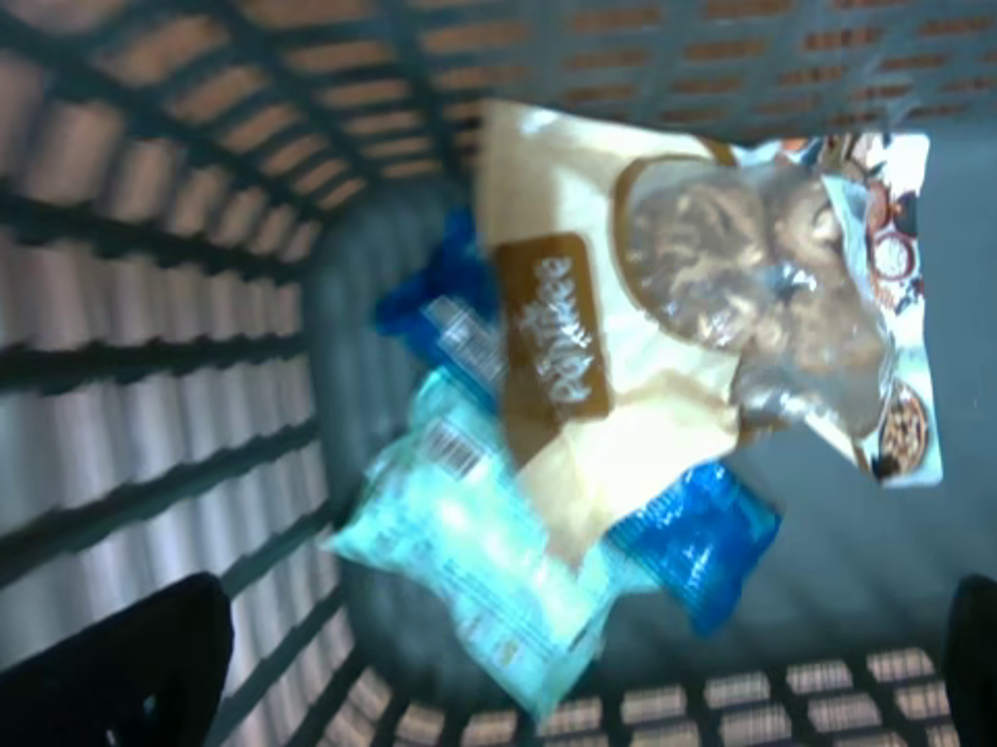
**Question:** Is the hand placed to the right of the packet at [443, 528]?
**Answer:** yes

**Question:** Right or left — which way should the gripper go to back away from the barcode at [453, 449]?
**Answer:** right

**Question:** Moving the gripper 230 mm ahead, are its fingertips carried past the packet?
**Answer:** yes

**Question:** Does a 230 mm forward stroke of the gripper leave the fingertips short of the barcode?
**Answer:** no

